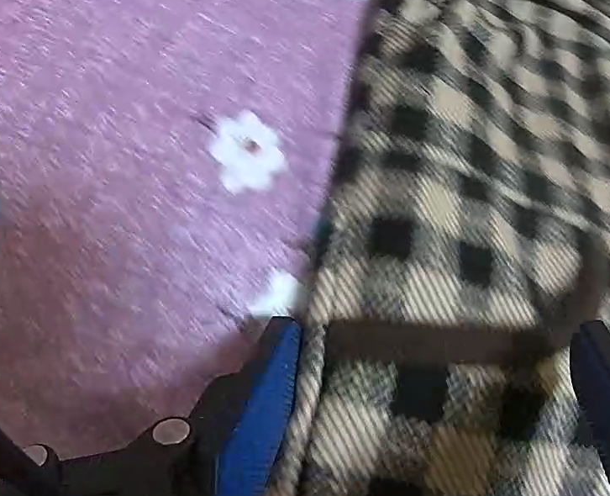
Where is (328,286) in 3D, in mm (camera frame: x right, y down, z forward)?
(6, 9, 127)

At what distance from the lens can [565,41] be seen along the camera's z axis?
0.229 meters

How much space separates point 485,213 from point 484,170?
0.017 m

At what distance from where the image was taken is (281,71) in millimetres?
169

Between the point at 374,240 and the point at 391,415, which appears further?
the point at 374,240

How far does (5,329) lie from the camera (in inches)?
4.30

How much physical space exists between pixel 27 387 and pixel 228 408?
0.054 meters

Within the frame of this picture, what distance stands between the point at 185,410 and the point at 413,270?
66mm

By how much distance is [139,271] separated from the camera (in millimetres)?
126

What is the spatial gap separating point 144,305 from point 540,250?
120 mm

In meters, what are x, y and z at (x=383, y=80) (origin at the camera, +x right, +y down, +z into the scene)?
(0.025, -0.055, 0.163)

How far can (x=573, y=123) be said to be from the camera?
0.199 m

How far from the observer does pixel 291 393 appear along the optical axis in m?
0.111

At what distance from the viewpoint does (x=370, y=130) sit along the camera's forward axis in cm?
15.3

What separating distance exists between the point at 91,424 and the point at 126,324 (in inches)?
1.01

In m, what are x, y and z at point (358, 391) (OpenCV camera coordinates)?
(0.011, 0.032, 0.114)

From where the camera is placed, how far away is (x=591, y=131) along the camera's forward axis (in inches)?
7.93

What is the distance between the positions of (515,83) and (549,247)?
0.084 metres

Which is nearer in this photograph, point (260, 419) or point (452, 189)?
point (260, 419)

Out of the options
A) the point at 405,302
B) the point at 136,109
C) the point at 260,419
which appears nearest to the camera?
the point at 260,419

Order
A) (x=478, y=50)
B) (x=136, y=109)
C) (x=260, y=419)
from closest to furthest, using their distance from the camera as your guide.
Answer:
(x=260, y=419) → (x=136, y=109) → (x=478, y=50)

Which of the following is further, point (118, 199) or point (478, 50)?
point (478, 50)

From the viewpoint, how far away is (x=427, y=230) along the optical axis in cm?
13.4
